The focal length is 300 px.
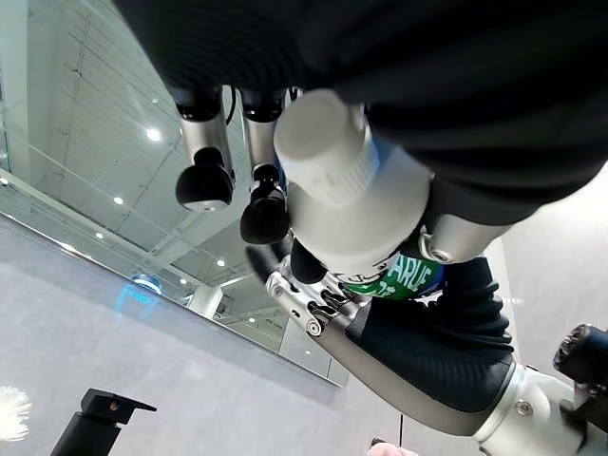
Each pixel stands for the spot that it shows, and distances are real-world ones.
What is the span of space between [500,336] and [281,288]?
0.124m

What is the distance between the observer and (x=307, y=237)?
0.100 metres

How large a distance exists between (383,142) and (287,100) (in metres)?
0.045

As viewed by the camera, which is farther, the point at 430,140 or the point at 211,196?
the point at 211,196

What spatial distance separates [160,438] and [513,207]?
44.7cm

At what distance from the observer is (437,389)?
0.137m

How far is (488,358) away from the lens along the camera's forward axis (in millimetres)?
138

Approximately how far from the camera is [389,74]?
0.165ft

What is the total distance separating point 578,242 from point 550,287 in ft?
0.452

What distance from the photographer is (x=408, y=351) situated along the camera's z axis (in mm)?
148

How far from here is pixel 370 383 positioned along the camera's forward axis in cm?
15.8

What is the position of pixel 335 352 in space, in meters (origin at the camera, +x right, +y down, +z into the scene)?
(0.015, 0.061, 0.169)

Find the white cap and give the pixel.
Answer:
[327, 157]

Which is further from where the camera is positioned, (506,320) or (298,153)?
(506,320)

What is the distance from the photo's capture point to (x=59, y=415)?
1.010 feet

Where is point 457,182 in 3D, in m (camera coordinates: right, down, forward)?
(0.034, -0.015, 0.069)

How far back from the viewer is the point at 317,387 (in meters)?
0.549

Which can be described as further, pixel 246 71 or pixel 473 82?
pixel 246 71
